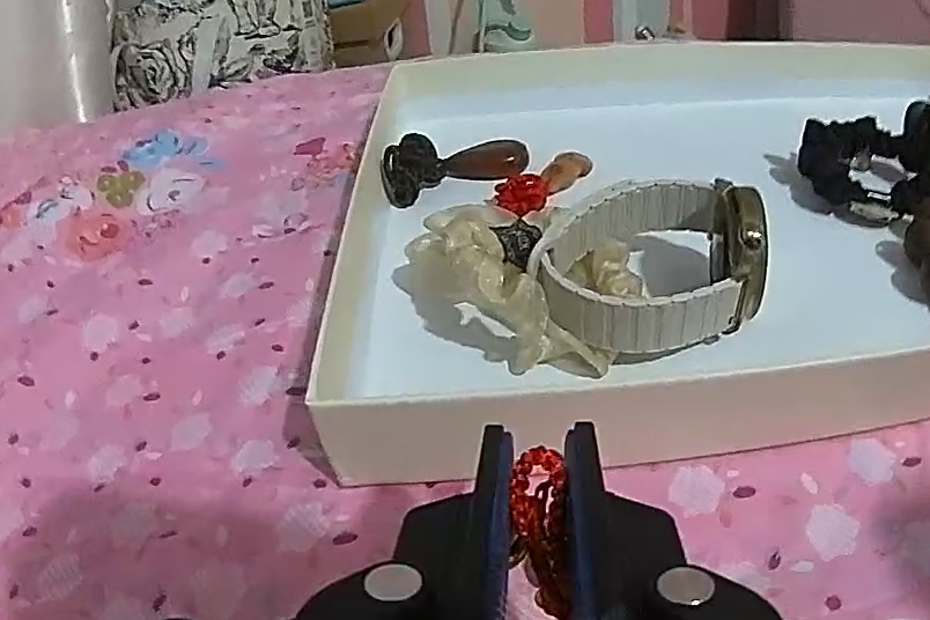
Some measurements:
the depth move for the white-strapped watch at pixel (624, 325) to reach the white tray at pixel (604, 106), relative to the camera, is farther
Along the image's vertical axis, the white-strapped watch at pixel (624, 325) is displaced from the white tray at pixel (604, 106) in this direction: down.
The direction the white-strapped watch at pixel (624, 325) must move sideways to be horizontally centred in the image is left.
